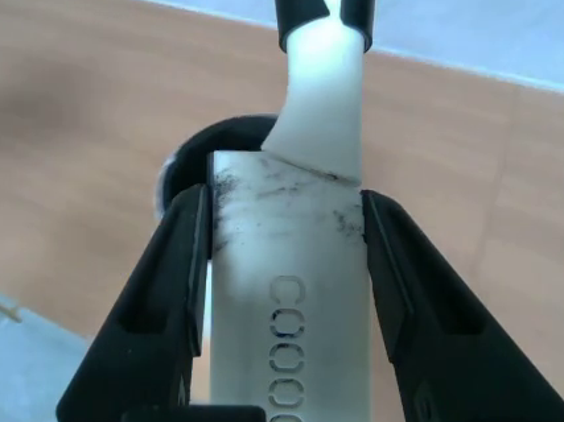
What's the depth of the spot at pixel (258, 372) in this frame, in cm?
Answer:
~11.1 centimeters
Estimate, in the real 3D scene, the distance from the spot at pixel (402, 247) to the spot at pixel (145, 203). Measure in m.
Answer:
~0.515 meters
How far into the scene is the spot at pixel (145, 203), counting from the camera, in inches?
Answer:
~22.5 inches
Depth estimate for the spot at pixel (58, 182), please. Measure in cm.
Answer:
~60.0 centimeters
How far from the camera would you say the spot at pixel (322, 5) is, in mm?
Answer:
~132 millimeters
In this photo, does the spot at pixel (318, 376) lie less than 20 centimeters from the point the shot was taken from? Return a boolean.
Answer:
true
